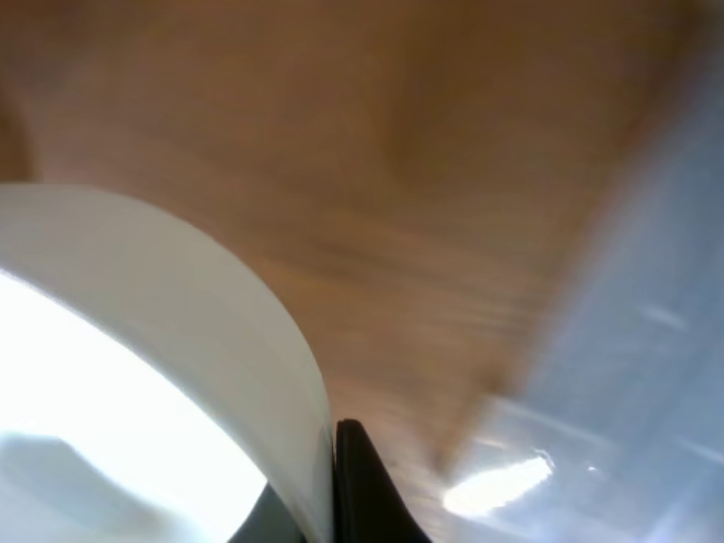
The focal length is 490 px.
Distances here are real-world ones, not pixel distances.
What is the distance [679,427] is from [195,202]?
0.274 meters

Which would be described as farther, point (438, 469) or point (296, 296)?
point (438, 469)

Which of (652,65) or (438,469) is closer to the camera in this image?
(652,65)

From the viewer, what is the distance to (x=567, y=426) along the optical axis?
0.265m

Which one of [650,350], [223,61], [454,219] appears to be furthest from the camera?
[650,350]

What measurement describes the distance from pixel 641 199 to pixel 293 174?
0.517 feet

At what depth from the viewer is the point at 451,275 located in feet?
0.772

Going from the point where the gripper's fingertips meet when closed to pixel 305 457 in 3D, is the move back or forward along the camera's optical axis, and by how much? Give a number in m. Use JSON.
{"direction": "back", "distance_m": 0.019}

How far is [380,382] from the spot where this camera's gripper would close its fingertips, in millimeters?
159

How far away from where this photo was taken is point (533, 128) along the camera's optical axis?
21.6 centimetres

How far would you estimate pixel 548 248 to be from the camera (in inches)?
9.18

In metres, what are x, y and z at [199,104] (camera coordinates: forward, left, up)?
(0.206, 0.070, 0.071)

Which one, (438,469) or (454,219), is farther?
(438,469)

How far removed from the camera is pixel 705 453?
27.3 cm

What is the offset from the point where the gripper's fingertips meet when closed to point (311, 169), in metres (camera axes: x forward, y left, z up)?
(0.122, 0.016, 0.079)

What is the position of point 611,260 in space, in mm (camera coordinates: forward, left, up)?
(236, -117, 5)

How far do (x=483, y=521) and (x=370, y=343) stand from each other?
0.131 m

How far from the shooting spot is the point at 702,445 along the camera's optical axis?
27.2 cm

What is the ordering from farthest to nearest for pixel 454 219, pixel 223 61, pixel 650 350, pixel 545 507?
pixel 545 507 > pixel 650 350 > pixel 454 219 > pixel 223 61

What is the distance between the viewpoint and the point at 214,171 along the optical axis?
21.5cm

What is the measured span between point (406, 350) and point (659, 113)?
0.505ft

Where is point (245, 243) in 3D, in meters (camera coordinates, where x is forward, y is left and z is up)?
(0.225, 0.055, 0.013)

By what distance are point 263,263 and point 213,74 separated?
0.085 metres

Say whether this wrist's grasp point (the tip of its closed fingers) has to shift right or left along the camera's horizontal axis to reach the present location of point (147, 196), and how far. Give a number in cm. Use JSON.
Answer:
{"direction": "left", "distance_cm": 9.1}

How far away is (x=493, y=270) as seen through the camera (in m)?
0.235

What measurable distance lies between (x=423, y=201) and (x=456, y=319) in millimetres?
61

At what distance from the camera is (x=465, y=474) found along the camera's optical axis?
0.272 m
